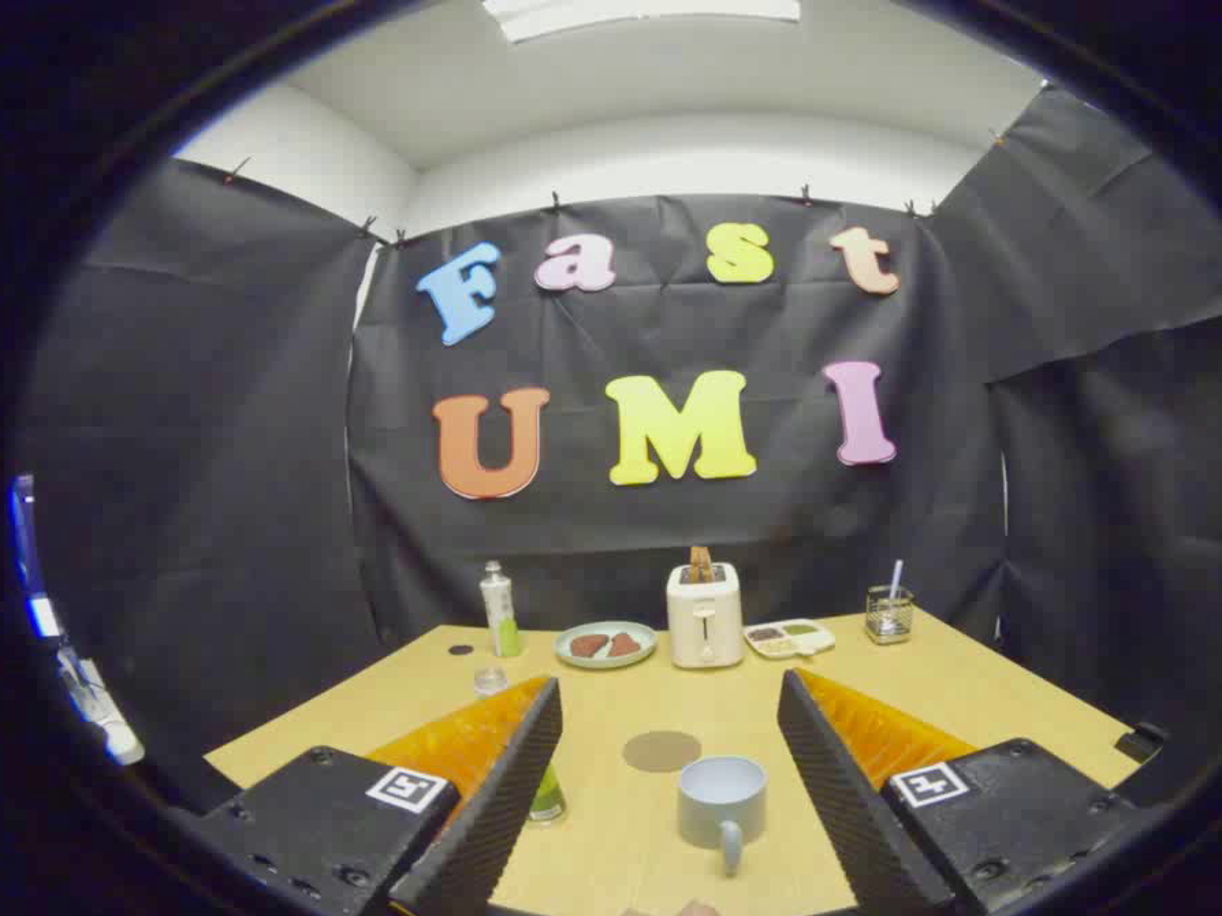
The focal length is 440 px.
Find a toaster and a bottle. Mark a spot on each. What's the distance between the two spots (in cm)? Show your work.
Toaster: at (705, 624), depth ≈ 69.1 cm
Bottle: at (499, 589), depth ≈ 79.3 cm
Offset across the image ≈ 39.1 cm
Depth offset = 79.3 - 69.1 = 10.2 cm
Total distance = √(offset across the image² + depth offset²) = √(39.1² + 10.2²) = 40.4 cm
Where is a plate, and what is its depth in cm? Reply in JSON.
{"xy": [608, 630], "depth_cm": 87.8}
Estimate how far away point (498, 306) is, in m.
1.03
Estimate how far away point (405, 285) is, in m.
1.01
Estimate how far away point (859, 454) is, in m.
1.00
